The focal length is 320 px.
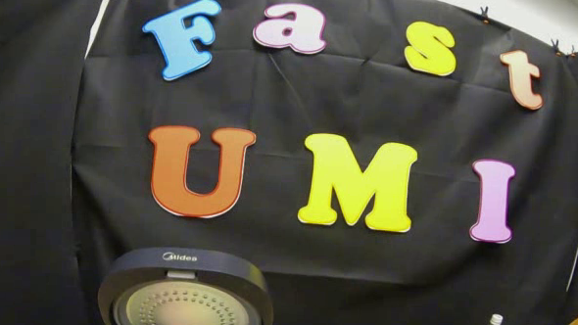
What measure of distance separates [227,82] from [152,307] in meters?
0.758

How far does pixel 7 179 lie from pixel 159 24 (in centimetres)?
73.6

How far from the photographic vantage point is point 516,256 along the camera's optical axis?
75.1 centimetres

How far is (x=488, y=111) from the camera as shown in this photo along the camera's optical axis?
2.831 feet

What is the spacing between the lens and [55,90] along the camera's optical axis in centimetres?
74.2

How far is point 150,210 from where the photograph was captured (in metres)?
0.823

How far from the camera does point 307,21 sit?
3.076 ft

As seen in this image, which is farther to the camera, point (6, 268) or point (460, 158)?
point (460, 158)

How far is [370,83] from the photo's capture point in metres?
0.900

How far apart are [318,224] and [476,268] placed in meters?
0.526

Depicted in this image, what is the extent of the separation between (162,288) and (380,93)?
827 millimetres

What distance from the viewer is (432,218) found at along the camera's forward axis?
845 mm

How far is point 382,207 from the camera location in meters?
0.857

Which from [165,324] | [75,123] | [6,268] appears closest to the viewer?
[165,324]

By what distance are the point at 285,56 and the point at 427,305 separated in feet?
3.156

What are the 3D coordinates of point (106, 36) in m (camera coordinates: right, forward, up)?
(-0.613, 0.904, 0.565)

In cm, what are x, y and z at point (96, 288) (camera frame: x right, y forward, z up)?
(-62.6, 78.9, -42.6)

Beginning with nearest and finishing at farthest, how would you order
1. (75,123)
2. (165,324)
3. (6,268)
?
(165,324), (6,268), (75,123)

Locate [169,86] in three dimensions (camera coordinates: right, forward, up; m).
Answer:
(-0.352, 0.896, 0.284)

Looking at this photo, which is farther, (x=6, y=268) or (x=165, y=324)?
(x=6, y=268)

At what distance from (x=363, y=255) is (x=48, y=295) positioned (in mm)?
966

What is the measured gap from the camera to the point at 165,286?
0.304 meters

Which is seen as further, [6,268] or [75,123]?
[75,123]
